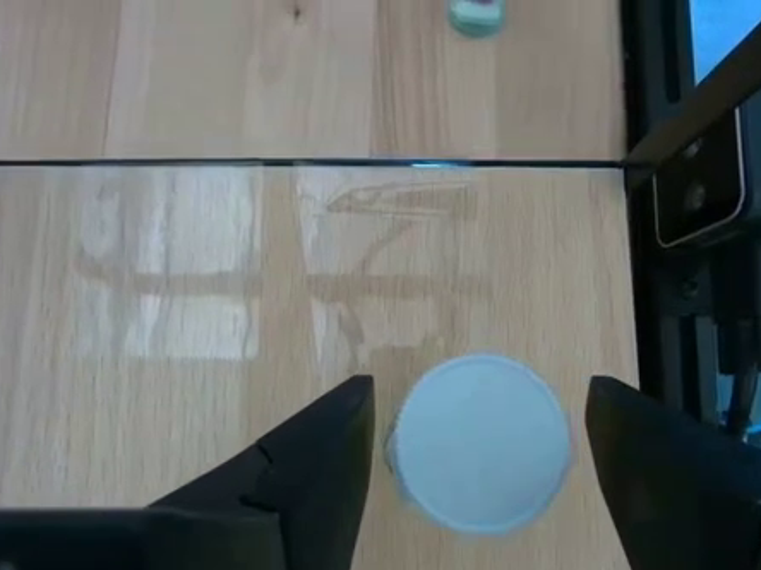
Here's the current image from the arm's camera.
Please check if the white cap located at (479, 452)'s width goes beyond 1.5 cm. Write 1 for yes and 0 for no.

1

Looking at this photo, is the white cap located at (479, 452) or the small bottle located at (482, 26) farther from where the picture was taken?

the small bottle

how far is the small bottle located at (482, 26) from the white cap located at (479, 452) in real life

188 mm

